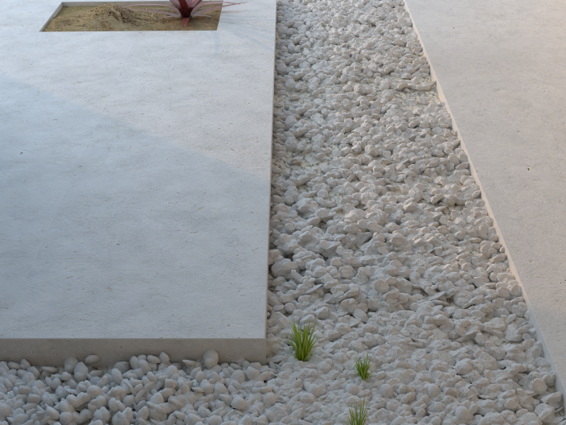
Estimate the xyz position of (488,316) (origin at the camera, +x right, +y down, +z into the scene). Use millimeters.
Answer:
(660, 333, 2265)

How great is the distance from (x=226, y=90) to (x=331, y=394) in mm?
1952

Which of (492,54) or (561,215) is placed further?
(492,54)

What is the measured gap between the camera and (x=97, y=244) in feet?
7.94

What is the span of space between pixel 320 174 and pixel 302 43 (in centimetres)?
150

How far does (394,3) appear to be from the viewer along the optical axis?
487cm

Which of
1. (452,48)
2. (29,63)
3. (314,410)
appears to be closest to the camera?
(314,410)

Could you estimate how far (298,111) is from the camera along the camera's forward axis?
11.5 ft

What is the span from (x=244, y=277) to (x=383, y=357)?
52 cm

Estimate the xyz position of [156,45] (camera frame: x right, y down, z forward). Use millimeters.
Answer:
(-691, -898, 4015)

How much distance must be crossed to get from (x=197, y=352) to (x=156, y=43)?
2428mm

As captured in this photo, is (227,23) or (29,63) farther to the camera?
(227,23)

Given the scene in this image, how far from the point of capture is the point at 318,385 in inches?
77.0

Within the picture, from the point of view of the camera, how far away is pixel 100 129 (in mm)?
3160

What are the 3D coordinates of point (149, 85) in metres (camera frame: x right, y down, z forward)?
(-0.65, -0.61, 3.55)

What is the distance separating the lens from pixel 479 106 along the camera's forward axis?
3469 mm

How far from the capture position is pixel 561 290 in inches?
90.3

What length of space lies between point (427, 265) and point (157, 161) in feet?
3.85

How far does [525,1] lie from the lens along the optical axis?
4.80 metres

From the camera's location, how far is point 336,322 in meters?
2.21

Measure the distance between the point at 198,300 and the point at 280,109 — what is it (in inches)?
64.6

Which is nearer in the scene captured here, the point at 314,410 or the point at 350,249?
the point at 314,410

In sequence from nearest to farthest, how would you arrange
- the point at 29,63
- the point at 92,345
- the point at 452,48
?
the point at 92,345 < the point at 29,63 < the point at 452,48
